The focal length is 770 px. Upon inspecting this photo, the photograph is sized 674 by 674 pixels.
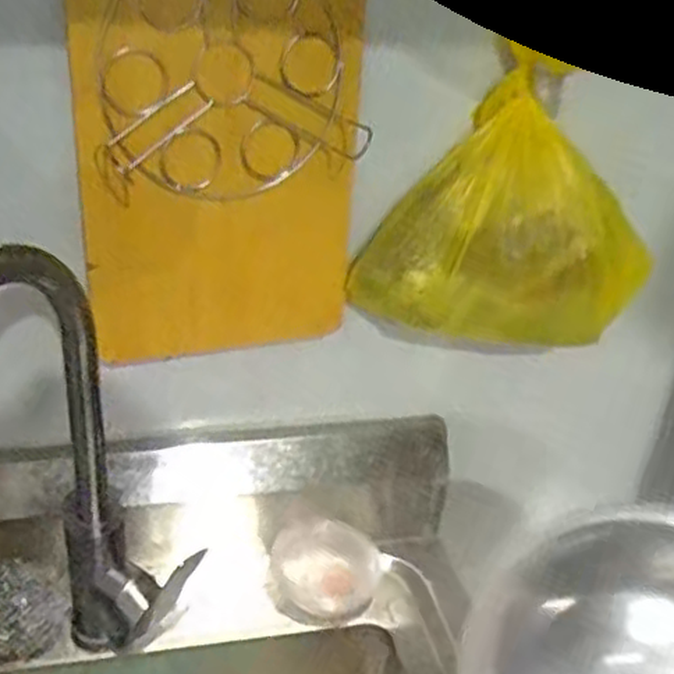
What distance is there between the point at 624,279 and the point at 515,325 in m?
0.084

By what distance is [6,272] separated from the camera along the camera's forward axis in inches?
15.80

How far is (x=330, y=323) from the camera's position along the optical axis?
0.598 meters

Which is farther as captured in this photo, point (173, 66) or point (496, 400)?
point (496, 400)

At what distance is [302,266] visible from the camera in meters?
0.566

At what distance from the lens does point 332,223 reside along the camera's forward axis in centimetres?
56.1

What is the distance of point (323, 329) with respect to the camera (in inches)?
23.54

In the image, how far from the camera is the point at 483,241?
0.542 m

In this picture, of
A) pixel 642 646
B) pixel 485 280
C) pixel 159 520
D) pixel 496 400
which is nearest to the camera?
pixel 642 646

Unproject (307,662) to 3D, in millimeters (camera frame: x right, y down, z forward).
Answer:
(-28, 303, 726)

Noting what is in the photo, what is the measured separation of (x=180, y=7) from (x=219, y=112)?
6.6cm

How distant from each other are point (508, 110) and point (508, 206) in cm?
6.5

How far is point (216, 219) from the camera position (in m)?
0.529

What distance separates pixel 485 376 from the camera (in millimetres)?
700

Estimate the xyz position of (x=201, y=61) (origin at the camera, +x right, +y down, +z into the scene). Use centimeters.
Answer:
(-8.6, -17.4, 48.5)

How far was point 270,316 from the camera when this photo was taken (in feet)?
1.880

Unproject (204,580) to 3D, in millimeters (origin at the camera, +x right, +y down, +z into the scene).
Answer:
(-109, 200, 633)

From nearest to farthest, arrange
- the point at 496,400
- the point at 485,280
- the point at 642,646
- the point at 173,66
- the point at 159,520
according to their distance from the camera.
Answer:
the point at 642,646
the point at 173,66
the point at 485,280
the point at 159,520
the point at 496,400

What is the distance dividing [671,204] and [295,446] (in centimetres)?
36.9

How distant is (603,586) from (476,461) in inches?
10.89

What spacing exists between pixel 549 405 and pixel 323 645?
303 millimetres

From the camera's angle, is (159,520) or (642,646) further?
(159,520)
